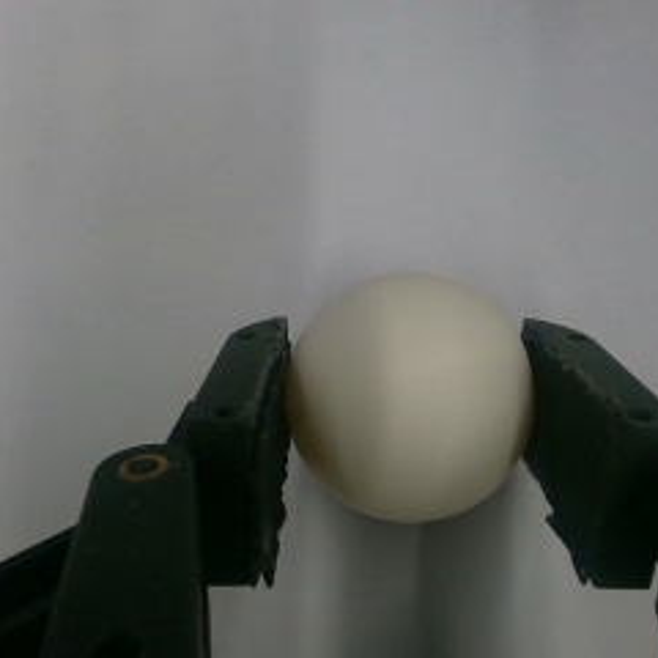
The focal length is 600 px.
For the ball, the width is 3.3 cm.
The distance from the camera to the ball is 7.4 cm.
